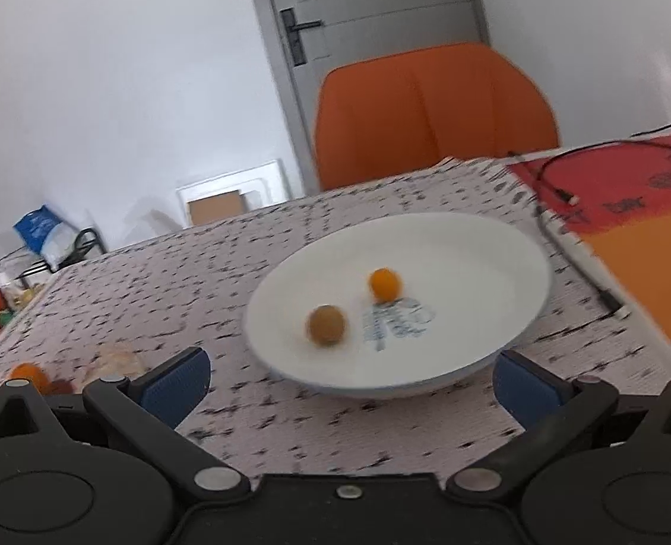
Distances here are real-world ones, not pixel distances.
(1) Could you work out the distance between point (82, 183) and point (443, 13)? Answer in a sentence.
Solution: I get 175.0 centimeters.
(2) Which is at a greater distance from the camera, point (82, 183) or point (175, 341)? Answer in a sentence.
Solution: My answer is point (82, 183).
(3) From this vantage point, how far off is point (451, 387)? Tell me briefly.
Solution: About 24.6 centimeters from the camera.
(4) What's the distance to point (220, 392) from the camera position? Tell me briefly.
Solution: 29.1 centimeters or so.
